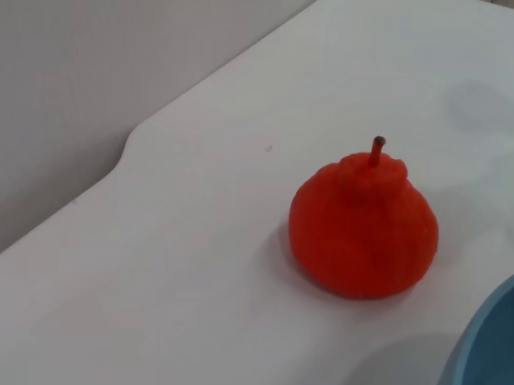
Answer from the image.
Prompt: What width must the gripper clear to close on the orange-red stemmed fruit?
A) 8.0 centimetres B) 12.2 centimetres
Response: A)

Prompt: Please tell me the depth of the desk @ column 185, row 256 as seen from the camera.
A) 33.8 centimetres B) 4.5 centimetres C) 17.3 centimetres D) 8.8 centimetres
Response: A)

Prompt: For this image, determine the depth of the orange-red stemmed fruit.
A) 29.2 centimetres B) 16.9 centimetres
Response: A)

